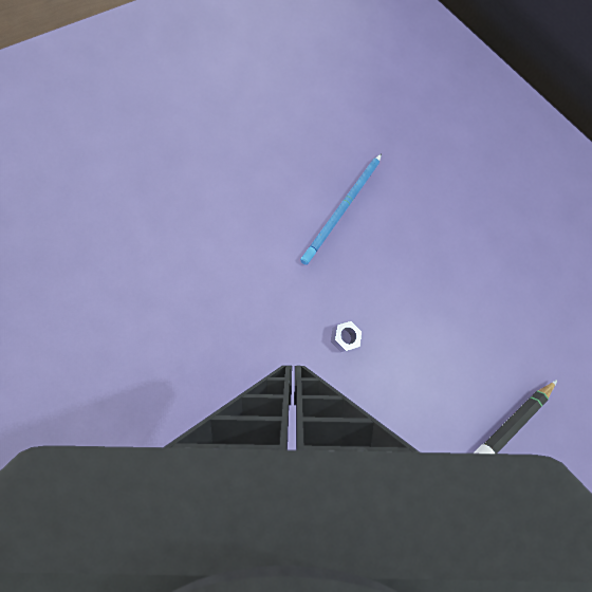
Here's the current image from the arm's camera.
Not the pixel distance, the real one: how far is the pen at 339,211 from the nut at 352,333 (cm)? Roughly is fine.
10 centimetres
Work out how far the pencil at 517,421 is from the camera's viewpoint. Use cm. Roughly is fine.
24 centimetres
The point at 546,316 from the point at 364,370, distance (cm)? Roughly is fine.
20 centimetres
Estimate how far the point at 298,128 lies from the point at 563,455 in the physical scene. Use cm. Roughly is fine.
36 centimetres
Does the point at 546,316 lie farther from the camera than the point at 563,455?
Yes
If I'm looking through this camera, how far away is the point at 395,199 (cm)? Roughly is fine.
29 centimetres
